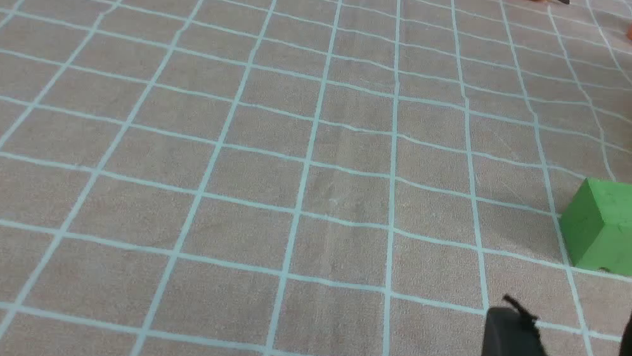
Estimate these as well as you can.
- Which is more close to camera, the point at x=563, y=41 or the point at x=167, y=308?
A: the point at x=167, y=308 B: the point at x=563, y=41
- A: the point at x=167, y=308
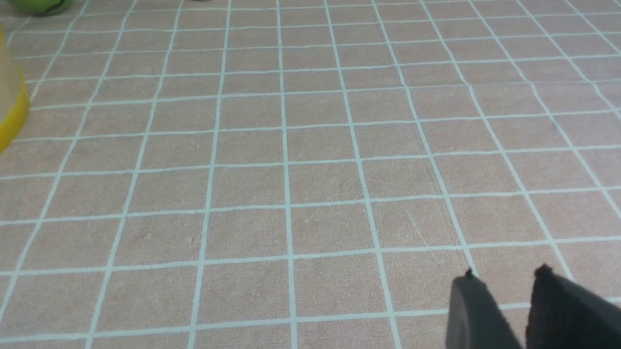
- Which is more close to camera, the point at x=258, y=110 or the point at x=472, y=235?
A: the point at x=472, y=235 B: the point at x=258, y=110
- A: the point at x=472, y=235
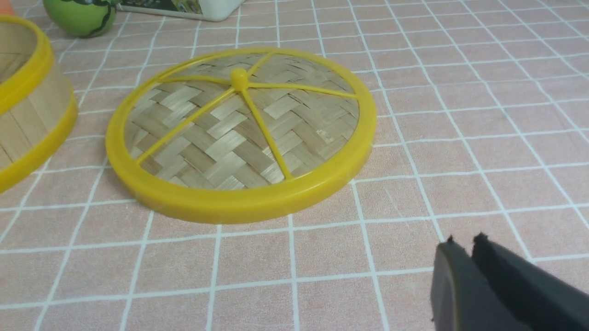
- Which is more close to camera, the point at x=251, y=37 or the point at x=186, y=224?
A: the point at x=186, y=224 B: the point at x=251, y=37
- A: the point at x=186, y=224
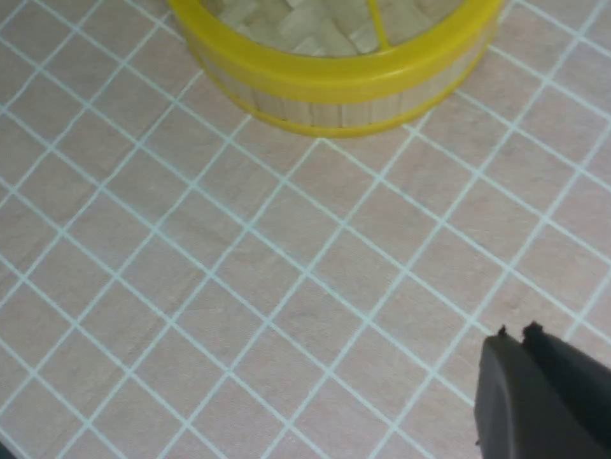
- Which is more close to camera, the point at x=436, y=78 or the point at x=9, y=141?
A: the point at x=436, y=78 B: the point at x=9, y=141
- A: the point at x=436, y=78
